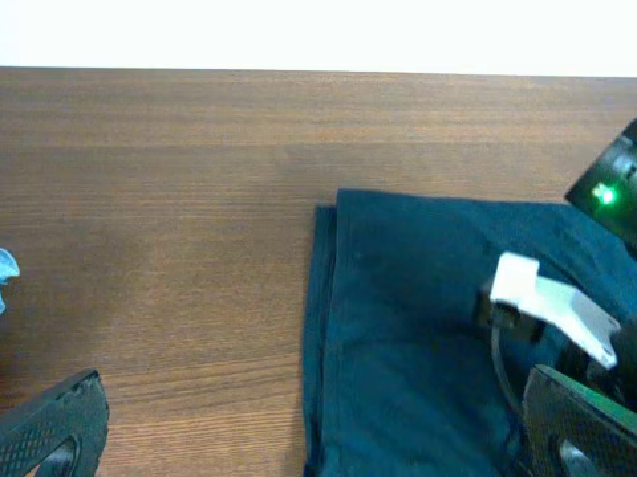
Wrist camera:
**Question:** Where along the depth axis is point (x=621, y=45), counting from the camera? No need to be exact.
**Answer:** ~598mm

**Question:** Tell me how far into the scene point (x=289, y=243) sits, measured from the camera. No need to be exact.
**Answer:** ~394mm

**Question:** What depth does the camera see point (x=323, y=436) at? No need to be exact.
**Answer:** ~296mm

